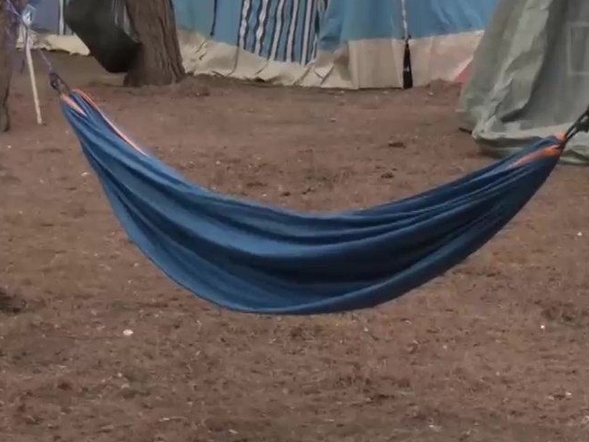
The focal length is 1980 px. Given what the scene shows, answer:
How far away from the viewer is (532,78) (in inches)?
379

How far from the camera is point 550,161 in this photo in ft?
14.3

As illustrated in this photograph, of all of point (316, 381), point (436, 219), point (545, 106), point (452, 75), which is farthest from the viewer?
point (452, 75)

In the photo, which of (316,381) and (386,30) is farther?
(386,30)

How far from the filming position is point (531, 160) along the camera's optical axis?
4.37 m

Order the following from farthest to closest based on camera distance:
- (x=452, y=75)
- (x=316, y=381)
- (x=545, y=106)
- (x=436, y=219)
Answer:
(x=452, y=75) > (x=545, y=106) > (x=316, y=381) > (x=436, y=219)

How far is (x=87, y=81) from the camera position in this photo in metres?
13.9

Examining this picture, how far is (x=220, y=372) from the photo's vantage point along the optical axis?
5.51 meters

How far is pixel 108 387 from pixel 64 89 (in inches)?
37.0

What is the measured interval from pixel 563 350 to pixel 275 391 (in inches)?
37.5

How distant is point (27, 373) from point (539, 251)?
96.8 inches

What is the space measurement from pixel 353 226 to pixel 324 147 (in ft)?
18.1

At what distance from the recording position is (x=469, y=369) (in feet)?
18.2

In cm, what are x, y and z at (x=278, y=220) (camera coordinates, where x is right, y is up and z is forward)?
(-4, 0, 484)

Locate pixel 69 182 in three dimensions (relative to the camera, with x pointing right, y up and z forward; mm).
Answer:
(-1031, 177, 9116)

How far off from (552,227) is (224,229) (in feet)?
9.86

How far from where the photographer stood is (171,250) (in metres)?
5.23

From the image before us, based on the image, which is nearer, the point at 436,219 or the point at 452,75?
the point at 436,219

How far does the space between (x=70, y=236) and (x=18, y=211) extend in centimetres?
65

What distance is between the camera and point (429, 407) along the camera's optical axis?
16.8ft

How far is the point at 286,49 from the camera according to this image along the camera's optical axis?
13.4 meters

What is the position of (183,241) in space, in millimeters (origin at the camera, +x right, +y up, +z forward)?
(-288, -52, 5158)
